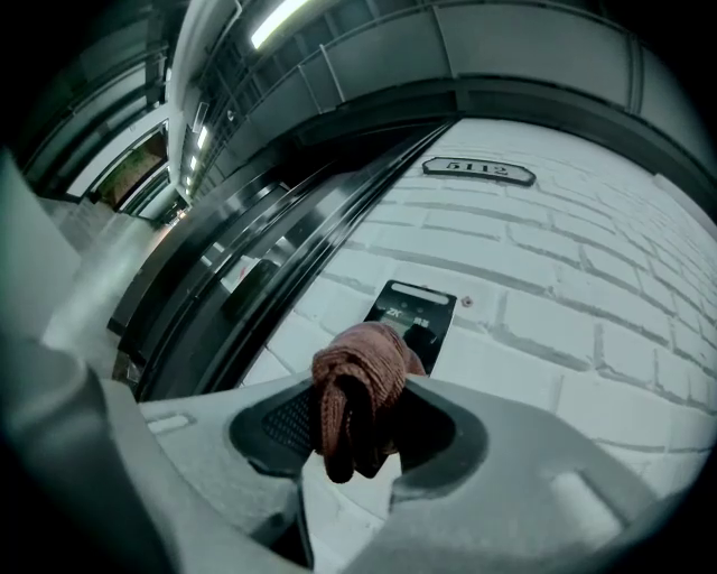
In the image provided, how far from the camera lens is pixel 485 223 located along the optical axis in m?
0.21

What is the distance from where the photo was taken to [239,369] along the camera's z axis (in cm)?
18.1

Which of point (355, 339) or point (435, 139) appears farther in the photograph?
point (435, 139)

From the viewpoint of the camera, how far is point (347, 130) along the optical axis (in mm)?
1590

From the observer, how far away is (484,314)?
147mm

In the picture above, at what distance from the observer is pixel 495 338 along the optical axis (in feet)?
0.43

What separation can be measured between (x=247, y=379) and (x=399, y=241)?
0.941 ft

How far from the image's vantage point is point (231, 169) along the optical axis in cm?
275.6

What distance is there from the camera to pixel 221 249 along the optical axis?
115.6cm

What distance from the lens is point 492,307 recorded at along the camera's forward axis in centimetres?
14.8

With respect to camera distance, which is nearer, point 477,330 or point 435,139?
point 477,330

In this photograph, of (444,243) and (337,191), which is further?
(337,191)

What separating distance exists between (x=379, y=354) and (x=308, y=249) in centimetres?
20.9

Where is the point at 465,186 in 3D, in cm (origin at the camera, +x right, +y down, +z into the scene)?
(21.1, -20.2, 28.1)

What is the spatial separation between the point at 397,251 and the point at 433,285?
0.244ft

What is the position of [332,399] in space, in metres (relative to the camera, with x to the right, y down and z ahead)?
(-0.013, 0.052, 0.070)

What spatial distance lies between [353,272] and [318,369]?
17.1cm
